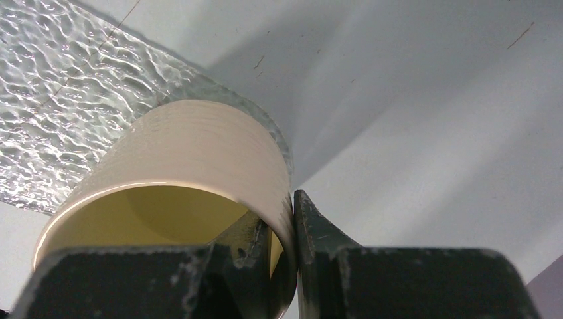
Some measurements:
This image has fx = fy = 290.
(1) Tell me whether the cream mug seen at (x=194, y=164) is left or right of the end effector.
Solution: Left, no doubt.
